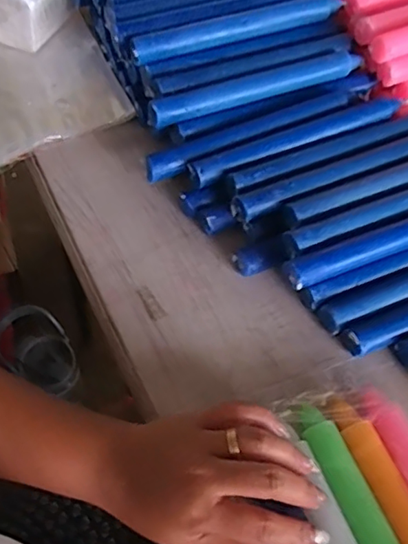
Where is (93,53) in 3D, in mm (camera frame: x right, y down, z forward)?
(-119, -230, 575)

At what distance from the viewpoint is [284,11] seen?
527 mm

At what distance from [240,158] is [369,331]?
0.17 m

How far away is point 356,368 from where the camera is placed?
40.2 cm

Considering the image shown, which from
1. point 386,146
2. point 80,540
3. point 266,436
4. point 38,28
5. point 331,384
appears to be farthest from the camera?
point 38,28

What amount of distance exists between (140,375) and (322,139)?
0.834 feet

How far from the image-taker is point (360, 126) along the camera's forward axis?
19.62 inches

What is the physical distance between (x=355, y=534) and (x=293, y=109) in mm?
345

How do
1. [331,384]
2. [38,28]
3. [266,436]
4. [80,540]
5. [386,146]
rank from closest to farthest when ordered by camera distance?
[266,436]
[331,384]
[80,540]
[386,146]
[38,28]

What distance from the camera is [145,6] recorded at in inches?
19.58

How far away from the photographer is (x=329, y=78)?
1.714 feet

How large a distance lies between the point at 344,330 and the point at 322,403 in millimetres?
59

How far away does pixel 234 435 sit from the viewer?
323 mm

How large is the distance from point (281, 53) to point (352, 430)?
0.34m

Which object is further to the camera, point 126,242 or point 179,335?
point 126,242

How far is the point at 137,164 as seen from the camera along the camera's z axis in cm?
49.9

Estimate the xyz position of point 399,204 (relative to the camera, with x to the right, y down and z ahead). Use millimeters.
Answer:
(151, -52, 455)

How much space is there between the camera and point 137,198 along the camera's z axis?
1.572 feet

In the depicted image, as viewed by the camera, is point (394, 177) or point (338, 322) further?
point (394, 177)

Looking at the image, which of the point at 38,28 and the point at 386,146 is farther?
the point at 38,28

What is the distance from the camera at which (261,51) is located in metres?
0.51

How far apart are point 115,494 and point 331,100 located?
1.250 ft

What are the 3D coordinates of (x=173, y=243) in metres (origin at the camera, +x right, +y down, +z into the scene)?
(-0.027, -0.023, 0.459)
